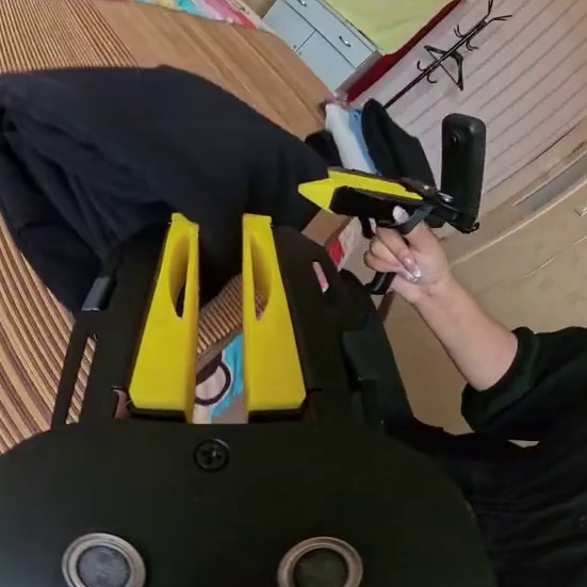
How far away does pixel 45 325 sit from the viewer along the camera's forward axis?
25.7cm

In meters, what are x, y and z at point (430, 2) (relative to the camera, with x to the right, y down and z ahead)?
(1.258, -2.114, 1.523)

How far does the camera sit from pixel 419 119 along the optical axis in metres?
2.42

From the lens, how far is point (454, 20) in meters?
1.69

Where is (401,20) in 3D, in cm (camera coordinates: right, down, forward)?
(101.7, -206.3, 170.7)

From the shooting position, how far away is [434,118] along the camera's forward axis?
2.36 meters

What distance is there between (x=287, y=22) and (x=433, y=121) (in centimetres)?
160.8

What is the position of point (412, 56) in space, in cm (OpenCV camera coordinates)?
(119.3, -197.3, 205.3)

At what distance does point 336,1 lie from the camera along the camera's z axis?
5.724 ft

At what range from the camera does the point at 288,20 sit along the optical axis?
186.3 cm

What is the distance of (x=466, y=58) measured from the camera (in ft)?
6.20

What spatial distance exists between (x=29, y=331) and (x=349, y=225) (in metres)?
0.79

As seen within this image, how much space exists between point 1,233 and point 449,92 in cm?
310.7

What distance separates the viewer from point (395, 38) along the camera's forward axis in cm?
182.7

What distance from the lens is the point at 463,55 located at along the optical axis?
6.178 ft
